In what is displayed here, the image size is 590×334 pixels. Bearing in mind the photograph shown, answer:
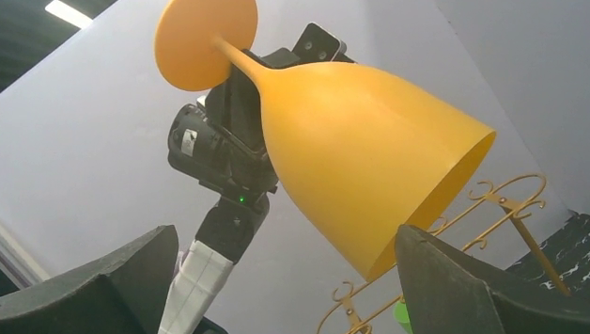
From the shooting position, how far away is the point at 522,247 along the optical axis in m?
0.915

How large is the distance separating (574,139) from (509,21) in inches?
10.07

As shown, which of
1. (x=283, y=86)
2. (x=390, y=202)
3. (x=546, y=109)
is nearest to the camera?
(x=390, y=202)

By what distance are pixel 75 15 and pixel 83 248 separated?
9.388ft

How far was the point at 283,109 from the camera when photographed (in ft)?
0.584

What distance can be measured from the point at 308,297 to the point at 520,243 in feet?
1.663

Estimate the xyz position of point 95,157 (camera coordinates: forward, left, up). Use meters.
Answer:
(0.843, 0.417, 0.019)

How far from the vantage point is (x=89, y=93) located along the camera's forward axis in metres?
0.829

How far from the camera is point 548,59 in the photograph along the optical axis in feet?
2.285

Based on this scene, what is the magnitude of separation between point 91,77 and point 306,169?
80.2 centimetres

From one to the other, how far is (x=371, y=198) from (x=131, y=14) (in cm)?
82.2

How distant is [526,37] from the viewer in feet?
2.321

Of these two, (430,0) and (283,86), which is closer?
(283,86)

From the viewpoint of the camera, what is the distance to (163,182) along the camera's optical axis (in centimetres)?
86.1

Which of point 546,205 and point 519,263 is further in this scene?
point 546,205

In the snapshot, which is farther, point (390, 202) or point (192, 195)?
point (192, 195)

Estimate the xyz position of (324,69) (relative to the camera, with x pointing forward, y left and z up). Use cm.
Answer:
(18.2, -1.3, 4.3)

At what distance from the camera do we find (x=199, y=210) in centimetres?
87.3

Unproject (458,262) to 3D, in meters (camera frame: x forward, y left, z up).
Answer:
(0.100, -0.040, -0.023)

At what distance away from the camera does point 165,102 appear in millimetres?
841

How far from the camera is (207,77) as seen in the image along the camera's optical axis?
0.862ft

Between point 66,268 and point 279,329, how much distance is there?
490mm

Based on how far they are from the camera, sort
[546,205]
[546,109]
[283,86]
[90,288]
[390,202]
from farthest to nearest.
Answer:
[546,205] > [546,109] > [283,86] > [390,202] > [90,288]
